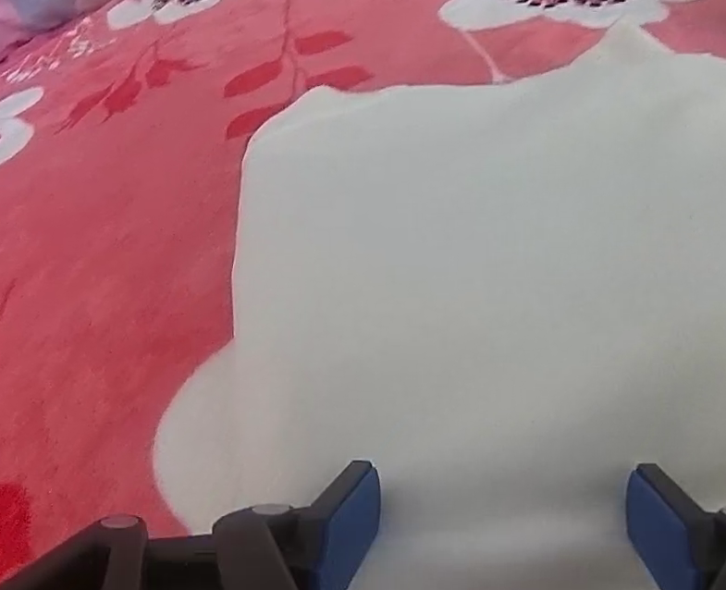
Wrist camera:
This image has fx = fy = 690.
With the point at (496,63) set to zero depth, the point at (210,13) sits at 26.1 centimetres.
With the point at (374,571) set to zero depth, the point at (374,336) sits at 4.7 centimetres.
With the point at (600,341) set to zero depth, the point at (198,457) sits at 4.5 centimetres.
From the point at (210,13) to the point at (496,63) it is 39.4 centimetres.
Looking through the camera, the point at (721,156) is about 22.6 centimetres away.
A straight line from the point at (600,341) to the point at (374,336) would be 6.2 centimetres long.
